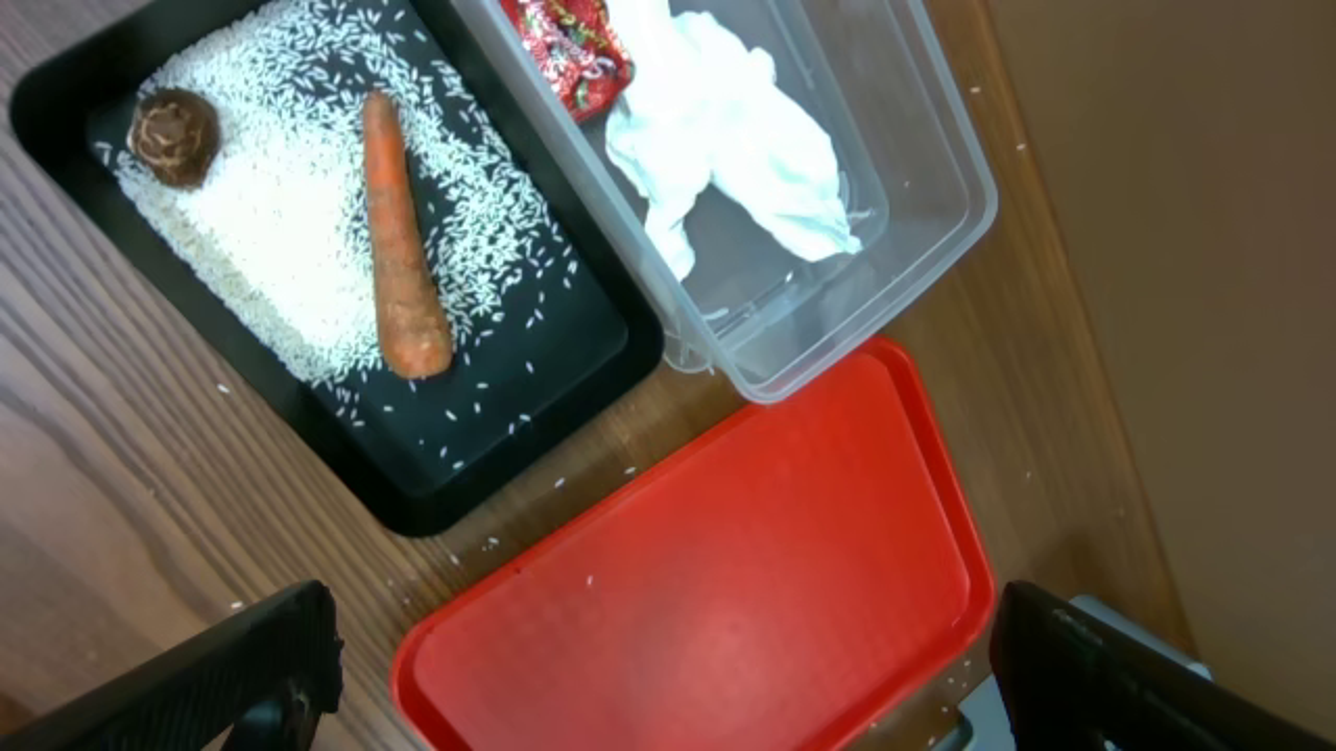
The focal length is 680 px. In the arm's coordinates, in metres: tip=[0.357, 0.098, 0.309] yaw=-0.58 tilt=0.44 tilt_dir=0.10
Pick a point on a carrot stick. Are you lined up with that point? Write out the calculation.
Carrot stick: pixel (410, 316)
Going straight down, the gripper lands at: (478, 336)
Gap right in the image ≈ -0.036 m
Gap up in the image ≈ 0.016 m
Image right, in the arm's axes = (cos(yaw), sin(yaw)) = (cos(-0.58), sin(-0.58)) = (0.836, -0.548)
Image up, in the arm's axes = (-sin(yaw), cos(yaw)) = (0.548, 0.836)
Move = gap right × image right + gap up × image up = -0.036 × (0.836, -0.548) + 0.016 × (0.548, 0.836) = (-0.021, 0.033) m
New position = tip + move = (0.357, 0.098) + (-0.021, 0.033) = (0.336, 0.131) m
Length of the move = √((-0.021)² + 0.033²) = 0.039 m
Lined up (within 0.02 m)? 0.039 ≥ 0.02, so no
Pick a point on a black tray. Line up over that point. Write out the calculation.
Black tray: pixel (595, 347)
Going straight down, the gripper lands at: (478, 336)
Gap right in the image ≈ 0.069 m
Gap up in the image ≈ -0.009 m
Image right, in the arm's axes = (cos(yaw), sin(yaw)) = (cos(-0.58), sin(-0.58)) = (0.836, -0.548)
Image up, in the arm's axes = (-sin(yaw), cos(yaw)) = (0.548, 0.836)
Move = gap right × image right + gap up × image up = 0.069 × (0.836, -0.548) + (-0.009) × (0.548, 0.836) = (0.053, -0.045) m
New position = tip + move = (0.357, 0.098) + (0.053, -0.045) = (0.410, 0.053) m
Length of the move = √(0.053² + (-0.045)²) = 0.070 m
Lined up before moving (within 0.02 m)? 0.070 ≥ 0.02, so no
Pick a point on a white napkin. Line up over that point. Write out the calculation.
White napkin: pixel (706, 126)
Going straight down, the gripper lands at: (478, 336)
Gap right in the image ≈ 0.124 m
Gap up in the image ≈ 0.118 m
Image right, in the arm's axes = (cos(yaw), sin(yaw)) = (cos(-0.58), sin(-0.58)) = (0.836, -0.548)
Image up, in the arm's axes = (-sin(yaw), cos(yaw)) = (0.548, 0.836)
Move = gap right × image right + gap up × image up = 0.124 × (0.836, -0.548) + 0.118 × (0.548, 0.836) = (0.168, 0.031) m
New position = tip + move = (0.357, 0.098) + (0.168, 0.031) = (0.525, 0.129) m
Length of the move = √(0.168² + 0.031²) = 0.171 m
Lined up before moving (within 0.02 m)? 0.171 ≥ 0.02, so no
